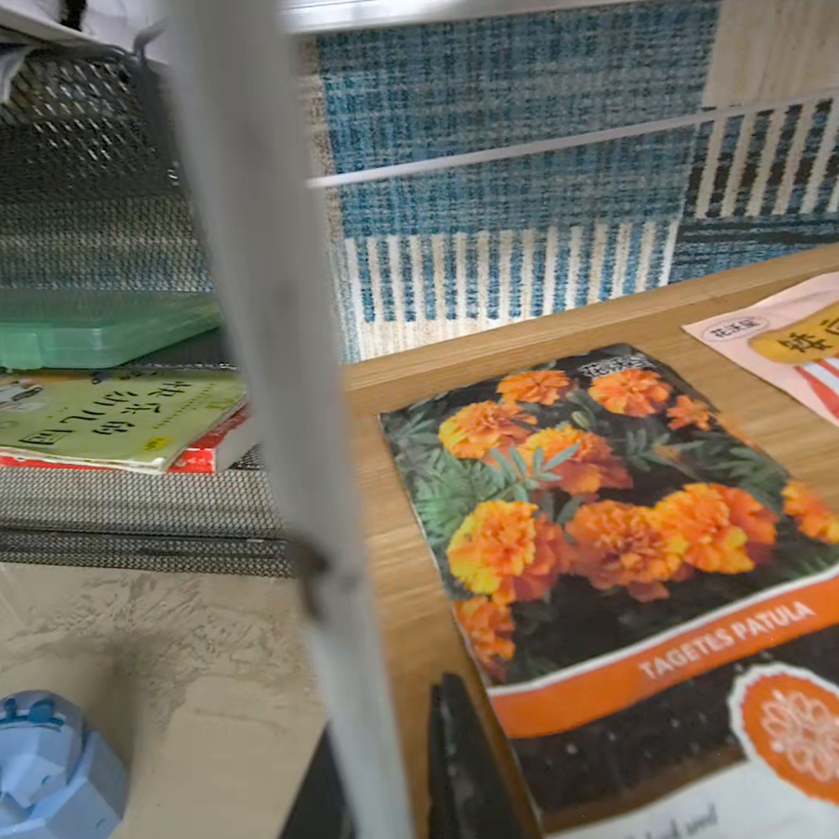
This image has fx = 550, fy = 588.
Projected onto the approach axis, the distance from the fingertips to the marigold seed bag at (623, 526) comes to five centimetres.
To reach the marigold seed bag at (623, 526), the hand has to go right.
